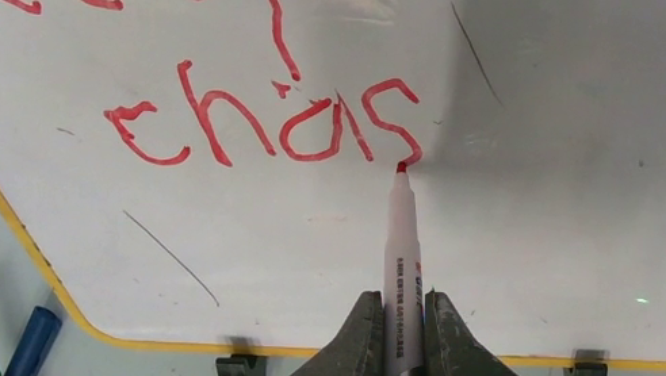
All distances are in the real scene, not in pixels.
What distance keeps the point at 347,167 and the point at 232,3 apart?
5.8cm

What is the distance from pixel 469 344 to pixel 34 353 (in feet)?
0.886

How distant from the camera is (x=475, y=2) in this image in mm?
151

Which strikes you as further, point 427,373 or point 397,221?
point 397,221

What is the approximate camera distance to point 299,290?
0.230 m

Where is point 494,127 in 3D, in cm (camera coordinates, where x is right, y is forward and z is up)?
(4.8, 17.1, 1.8)

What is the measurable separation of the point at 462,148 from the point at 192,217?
101mm

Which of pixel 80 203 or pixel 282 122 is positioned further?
pixel 80 203

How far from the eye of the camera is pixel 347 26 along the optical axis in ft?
0.536

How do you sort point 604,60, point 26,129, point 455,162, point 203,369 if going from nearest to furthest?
1. point 604,60
2. point 455,162
3. point 26,129
4. point 203,369

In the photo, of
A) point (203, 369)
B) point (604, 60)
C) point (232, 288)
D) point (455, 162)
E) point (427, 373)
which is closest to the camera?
point (427, 373)

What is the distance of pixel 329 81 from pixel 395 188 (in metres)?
0.037

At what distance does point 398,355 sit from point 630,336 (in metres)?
0.143

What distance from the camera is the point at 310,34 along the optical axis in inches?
6.58

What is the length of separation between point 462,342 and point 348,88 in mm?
95

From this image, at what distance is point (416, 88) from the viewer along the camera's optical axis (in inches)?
6.66

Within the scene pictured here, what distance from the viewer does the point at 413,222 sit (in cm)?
15.9

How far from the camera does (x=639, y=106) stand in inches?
6.16

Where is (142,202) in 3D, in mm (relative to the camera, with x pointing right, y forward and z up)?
(-67, 219, -6)

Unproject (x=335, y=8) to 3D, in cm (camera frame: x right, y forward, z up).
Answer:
(0.1, 16.1, 4.8)

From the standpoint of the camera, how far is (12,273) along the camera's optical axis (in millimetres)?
323

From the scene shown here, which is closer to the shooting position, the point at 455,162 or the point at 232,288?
the point at 455,162

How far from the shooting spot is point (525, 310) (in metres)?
0.210
